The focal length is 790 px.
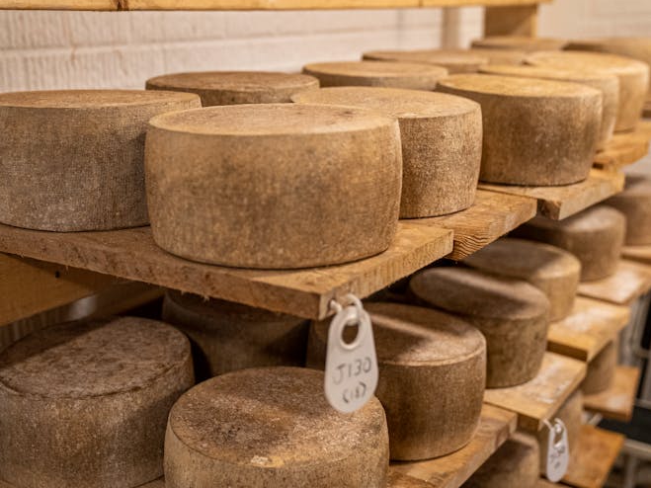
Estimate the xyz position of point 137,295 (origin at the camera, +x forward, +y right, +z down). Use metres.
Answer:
(2.04, -0.48, 0.13)

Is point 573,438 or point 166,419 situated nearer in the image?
point 166,419

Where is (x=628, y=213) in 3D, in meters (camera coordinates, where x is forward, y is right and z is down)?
(2.70, 1.04, -0.10)

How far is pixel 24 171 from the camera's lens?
45.5 inches

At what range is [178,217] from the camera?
104 cm

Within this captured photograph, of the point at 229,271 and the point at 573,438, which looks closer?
the point at 229,271

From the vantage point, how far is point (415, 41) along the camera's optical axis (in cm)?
325

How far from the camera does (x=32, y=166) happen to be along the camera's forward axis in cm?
115

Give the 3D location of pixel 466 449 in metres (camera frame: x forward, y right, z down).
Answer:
(1.50, 0.27, 0.39)

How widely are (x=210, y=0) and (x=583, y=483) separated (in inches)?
64.2

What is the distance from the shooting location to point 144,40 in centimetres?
201

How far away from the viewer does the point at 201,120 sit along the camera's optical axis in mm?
1106

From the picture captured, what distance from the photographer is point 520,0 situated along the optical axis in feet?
9.48

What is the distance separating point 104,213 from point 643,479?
2587 mm

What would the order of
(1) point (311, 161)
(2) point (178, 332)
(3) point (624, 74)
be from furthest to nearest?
(3) point (624, 74) > (2) point (178, 332) > (1) point (311, 161)

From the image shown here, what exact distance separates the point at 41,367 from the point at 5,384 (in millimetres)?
72

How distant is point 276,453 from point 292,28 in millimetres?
1723

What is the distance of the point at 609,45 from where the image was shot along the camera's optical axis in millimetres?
2535

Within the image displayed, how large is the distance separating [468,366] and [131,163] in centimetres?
71

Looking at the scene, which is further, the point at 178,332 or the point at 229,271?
the point at 178,332

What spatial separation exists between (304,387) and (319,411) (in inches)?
3.2

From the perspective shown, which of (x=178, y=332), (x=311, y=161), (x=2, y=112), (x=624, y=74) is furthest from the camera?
(x=624, y=74)

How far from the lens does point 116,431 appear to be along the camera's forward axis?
1266 mm
